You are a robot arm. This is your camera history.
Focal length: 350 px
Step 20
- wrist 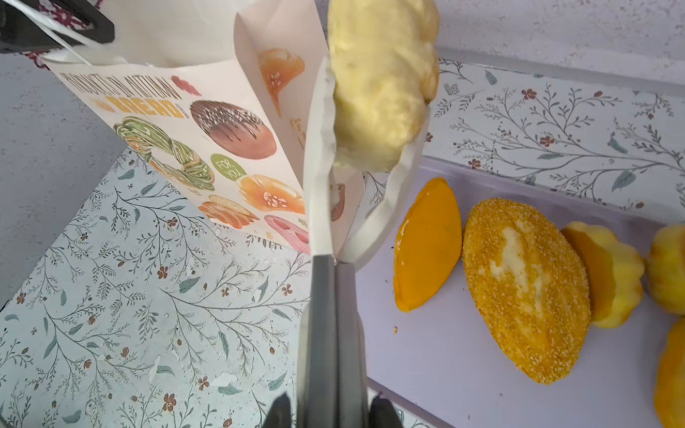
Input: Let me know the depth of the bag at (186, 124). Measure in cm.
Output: 28
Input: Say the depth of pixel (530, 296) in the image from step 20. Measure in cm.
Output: 31
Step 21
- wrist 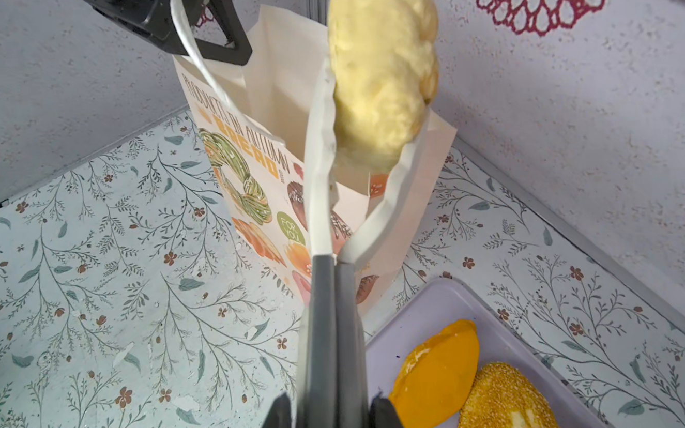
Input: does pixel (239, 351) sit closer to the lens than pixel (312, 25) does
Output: No
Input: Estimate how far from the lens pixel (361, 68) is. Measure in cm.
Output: 13
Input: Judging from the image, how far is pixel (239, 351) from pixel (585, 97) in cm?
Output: 52
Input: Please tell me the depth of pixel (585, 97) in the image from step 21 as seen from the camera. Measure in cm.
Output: 45
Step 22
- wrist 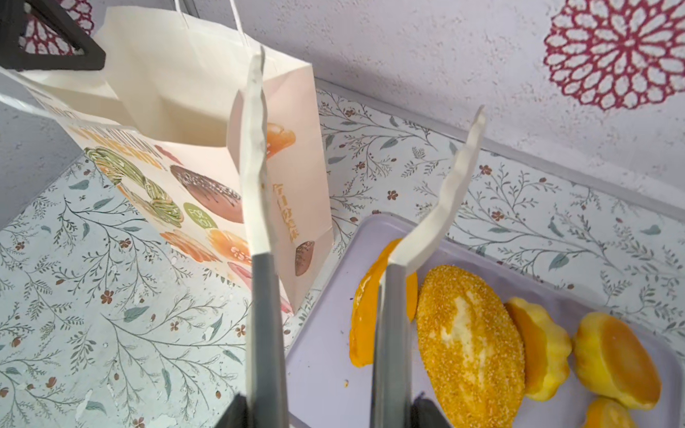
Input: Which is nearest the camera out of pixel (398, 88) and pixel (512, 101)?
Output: pixel (512, 101)
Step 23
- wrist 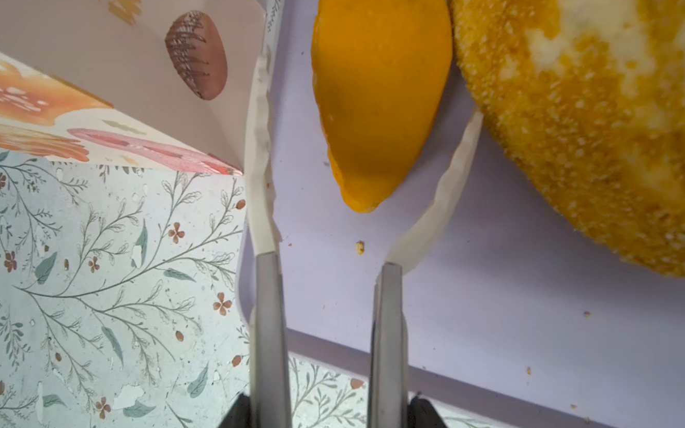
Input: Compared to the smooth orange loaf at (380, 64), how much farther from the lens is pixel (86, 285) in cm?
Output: 11
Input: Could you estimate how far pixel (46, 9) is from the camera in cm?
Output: 13
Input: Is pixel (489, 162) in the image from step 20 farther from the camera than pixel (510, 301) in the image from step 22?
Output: Yes
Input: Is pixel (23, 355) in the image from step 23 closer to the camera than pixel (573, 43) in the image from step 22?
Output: Yes
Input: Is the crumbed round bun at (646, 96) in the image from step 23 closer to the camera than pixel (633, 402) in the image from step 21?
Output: Yes
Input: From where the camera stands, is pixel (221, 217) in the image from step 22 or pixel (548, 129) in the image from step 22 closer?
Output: pixel (221, 217) in the image from step 22
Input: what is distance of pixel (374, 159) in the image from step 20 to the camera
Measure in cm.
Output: 13
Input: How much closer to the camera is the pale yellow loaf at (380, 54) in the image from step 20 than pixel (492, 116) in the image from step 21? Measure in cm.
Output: 44
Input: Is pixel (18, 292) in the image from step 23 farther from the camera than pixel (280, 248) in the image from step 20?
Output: No
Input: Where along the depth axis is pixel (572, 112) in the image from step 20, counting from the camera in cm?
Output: 46
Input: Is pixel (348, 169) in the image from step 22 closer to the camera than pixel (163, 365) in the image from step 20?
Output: No
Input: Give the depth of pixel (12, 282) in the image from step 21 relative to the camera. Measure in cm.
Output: 45
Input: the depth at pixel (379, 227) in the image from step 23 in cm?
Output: 20
